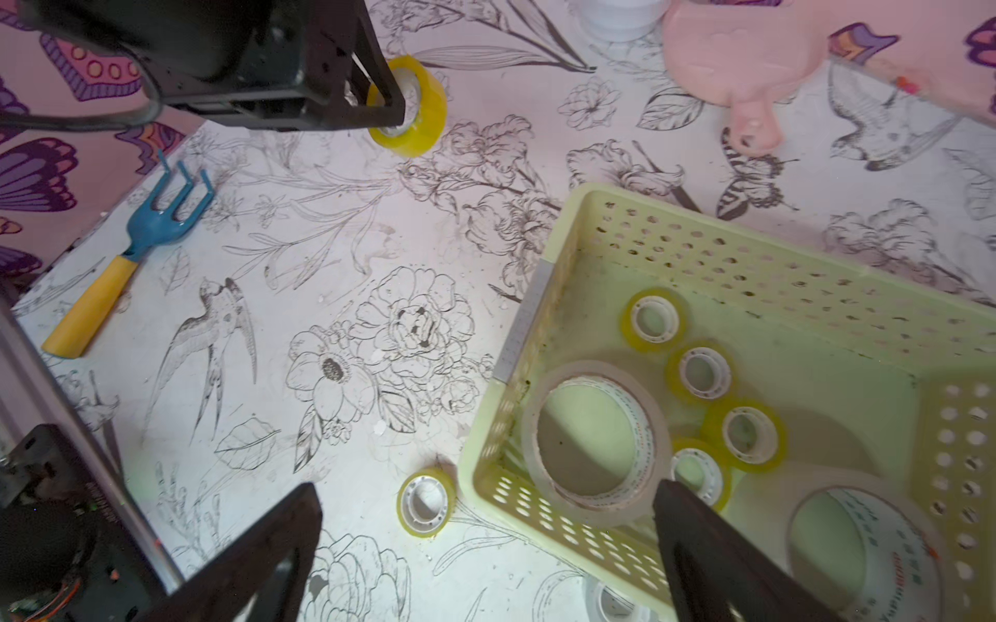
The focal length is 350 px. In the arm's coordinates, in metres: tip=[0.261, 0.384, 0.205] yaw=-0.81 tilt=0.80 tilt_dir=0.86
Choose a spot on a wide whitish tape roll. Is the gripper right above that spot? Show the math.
Wide whitish tape roll: at (900, 590)
Spot straight below the gripper: (515, 460)
Error right in the picture: about 0.229 m
Error up in the picture: about -0.064 m
Picture right, in the arm's axes = (cos(yaw), sin(yaw)) = (cos(-0.81), sin(-0.81)) = (0.689, -0.724)
Picture up, in the arm's axes = (-sin(yaw), cos(yaw)) = (0.724, 0.689)
Move = error right * picture right + error up * picture up = 0.229 * (0.689, -0.724) + (-0.064) * (0.724, 0.689) = (0.111, -0.210) m
Goal = tip + move = (0.261, 0.384) + (0.111, -0.210) = (0.372, 0.174) m
Distance to move = sqrt(0.111^2 + (-0.210)^2) = 0.238 m
Lined up (within 0.02 m)? 0.238 >= 0.02, so no
